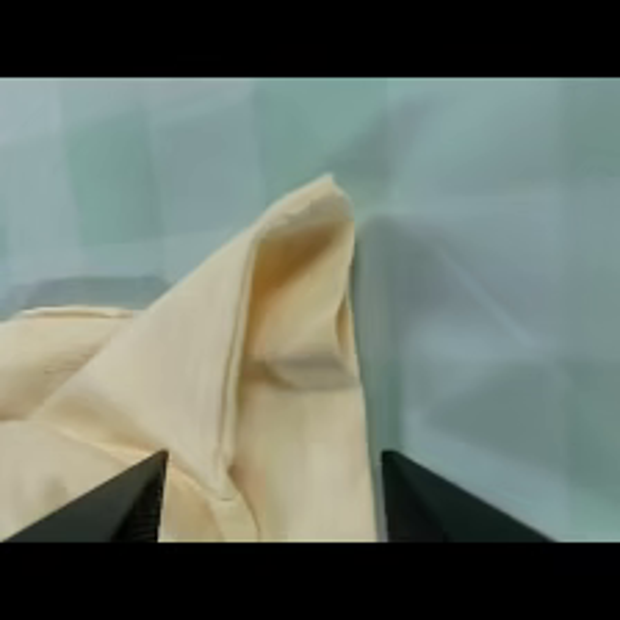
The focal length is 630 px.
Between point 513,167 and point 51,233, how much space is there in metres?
0.169

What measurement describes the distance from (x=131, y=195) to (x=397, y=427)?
0.388ft

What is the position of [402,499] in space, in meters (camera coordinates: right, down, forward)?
(0.036, 0.042, 0.172)

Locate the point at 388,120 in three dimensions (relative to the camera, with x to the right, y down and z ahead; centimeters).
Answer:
(3.1, -5.8, 16.3)

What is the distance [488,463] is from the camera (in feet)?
0.528

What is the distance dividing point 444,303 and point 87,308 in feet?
0.441

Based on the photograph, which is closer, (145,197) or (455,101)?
(455,101)

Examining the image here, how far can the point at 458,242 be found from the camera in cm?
15.7

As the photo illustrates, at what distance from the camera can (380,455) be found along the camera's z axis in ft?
0.589

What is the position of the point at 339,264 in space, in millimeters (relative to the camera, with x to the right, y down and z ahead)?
(19, -22, 173)

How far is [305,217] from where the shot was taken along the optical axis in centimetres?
17.3

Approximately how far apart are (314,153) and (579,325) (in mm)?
82

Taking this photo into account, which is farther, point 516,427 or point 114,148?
point 114,148

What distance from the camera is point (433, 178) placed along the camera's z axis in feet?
0.520

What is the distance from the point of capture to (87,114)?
0.728 feet

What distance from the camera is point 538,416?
0.501 feet

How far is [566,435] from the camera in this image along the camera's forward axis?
0.150 metres

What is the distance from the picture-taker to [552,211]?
5.68 inches

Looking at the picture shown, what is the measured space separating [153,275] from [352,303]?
76 millimetres

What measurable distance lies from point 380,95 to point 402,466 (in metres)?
0.100
